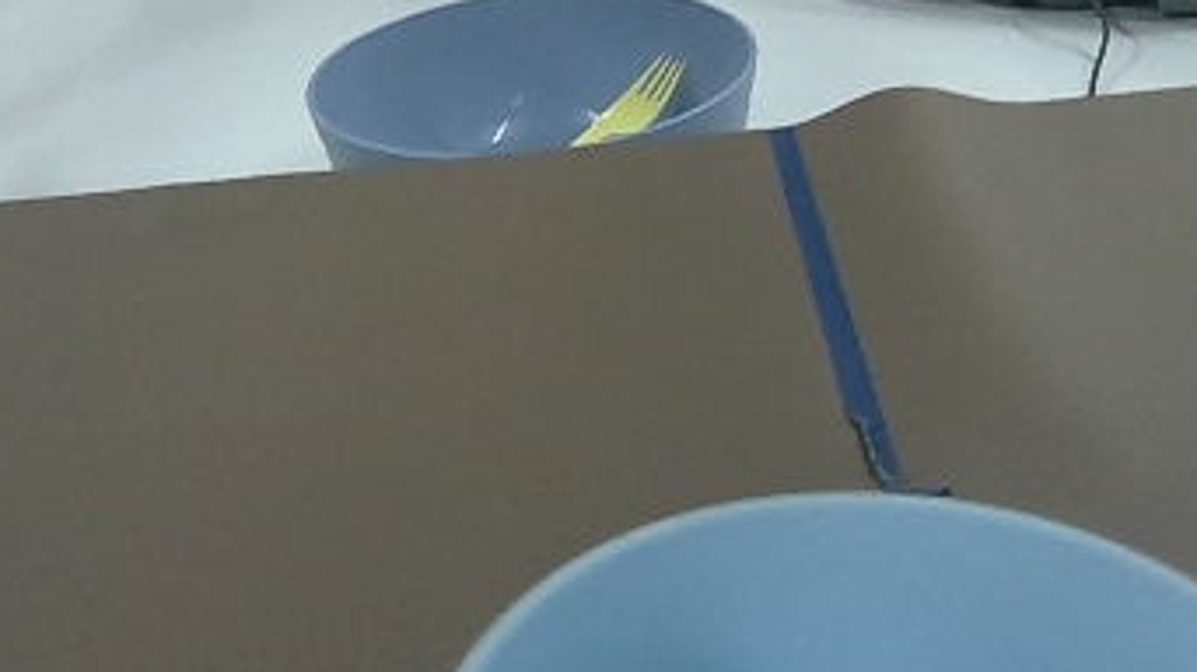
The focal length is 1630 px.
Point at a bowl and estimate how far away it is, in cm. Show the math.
Pixel: (505, 71)
Opposite edges: (309, 92), (755, 49)
Size in pixels = √((755 − 309)² + (92 − 49)²) = 448 px
Real size ≈ 19.6 cm
Distance = focal length × real size / size in pixels = 1630 × 19.6 / 448 = 71.3 cm
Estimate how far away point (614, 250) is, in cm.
54.3
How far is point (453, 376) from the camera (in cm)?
47.9
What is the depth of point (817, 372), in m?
0.469
